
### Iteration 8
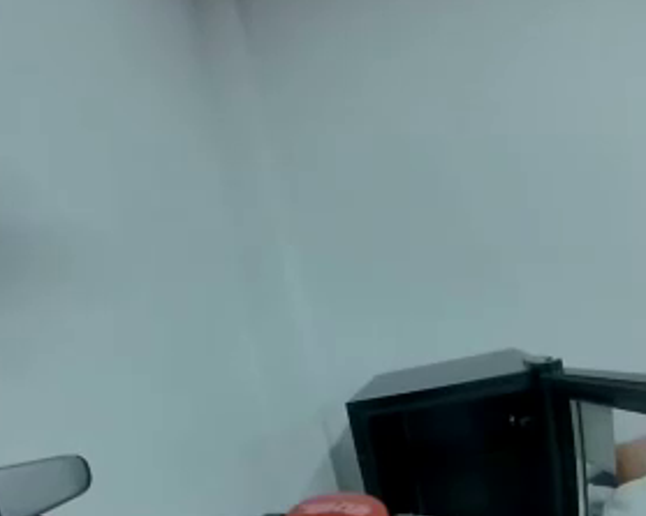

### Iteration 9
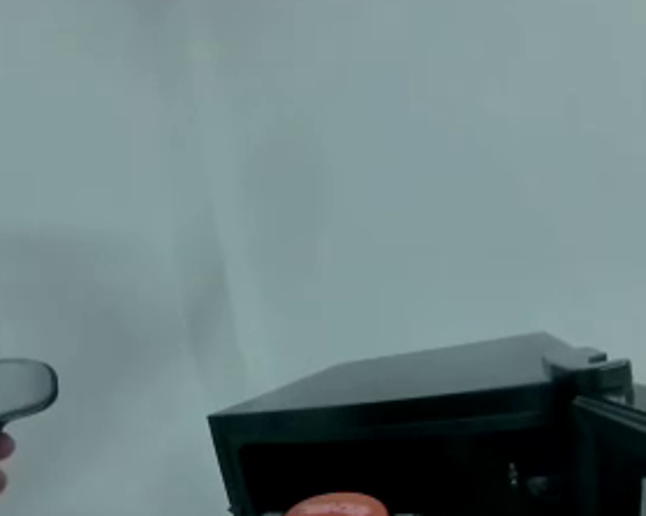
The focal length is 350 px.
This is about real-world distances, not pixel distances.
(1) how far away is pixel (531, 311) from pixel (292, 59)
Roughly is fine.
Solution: 0.71 meters
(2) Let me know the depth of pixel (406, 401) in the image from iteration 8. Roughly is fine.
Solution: 0.57 meters
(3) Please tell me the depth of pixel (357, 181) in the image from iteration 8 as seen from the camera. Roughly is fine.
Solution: 1.04 meters
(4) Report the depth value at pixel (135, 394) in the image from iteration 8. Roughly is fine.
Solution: 0.57 meters
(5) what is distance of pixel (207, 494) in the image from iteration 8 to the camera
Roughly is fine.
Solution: 0.61 meters
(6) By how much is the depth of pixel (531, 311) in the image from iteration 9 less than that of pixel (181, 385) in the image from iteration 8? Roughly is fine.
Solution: 0.18 meters
